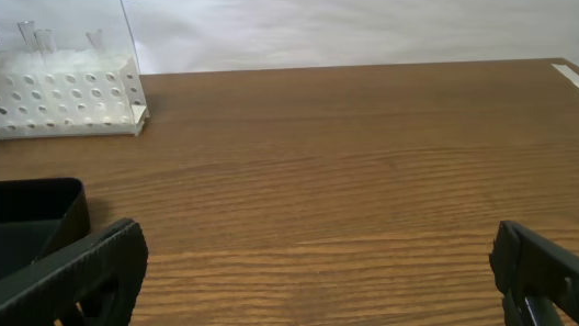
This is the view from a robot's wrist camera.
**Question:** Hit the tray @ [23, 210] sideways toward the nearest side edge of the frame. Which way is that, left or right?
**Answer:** left

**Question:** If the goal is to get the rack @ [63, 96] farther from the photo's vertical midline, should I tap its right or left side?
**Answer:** right

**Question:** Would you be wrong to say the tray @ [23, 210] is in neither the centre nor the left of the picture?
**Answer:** yes

